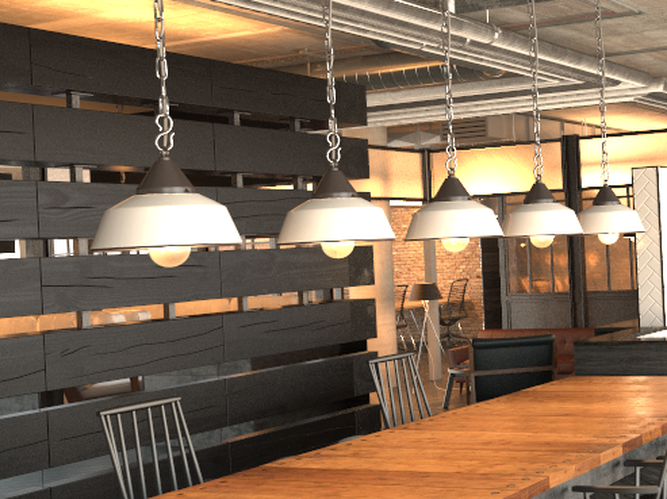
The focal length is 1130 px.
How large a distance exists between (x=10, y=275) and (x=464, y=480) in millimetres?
3295

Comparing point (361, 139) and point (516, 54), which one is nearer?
point (516, 54)

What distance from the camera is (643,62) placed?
9.63 m

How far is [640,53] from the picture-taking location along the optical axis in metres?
9.15

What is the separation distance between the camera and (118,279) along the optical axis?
669 cm

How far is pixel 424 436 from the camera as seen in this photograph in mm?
4525

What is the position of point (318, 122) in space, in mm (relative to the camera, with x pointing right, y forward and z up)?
(-81, 8194, 884)

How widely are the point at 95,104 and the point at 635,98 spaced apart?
13.5ft

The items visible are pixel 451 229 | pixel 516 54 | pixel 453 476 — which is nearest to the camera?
pixel 453 476

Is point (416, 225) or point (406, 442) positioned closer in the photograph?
point (416, 225)

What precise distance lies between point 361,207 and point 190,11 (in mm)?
4425

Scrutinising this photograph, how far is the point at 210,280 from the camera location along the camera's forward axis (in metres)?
7.21

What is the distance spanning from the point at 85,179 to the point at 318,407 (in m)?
4.93

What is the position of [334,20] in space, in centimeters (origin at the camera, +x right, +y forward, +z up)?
(2, 600, 117)

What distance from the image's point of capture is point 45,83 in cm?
639

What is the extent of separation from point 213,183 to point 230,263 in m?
1.74

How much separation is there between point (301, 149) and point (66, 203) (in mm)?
1861

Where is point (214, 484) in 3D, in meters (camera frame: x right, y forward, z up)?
(-0.36, 3.96, -0.77)

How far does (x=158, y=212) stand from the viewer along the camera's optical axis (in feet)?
9.75

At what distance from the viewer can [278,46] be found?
8.85 m

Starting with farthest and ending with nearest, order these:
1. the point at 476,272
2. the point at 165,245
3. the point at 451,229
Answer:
1. the point at 476,272
2. the point at 451,229
3. the point at 165,245

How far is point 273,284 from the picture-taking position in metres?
7.63

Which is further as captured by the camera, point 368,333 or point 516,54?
point 368,333
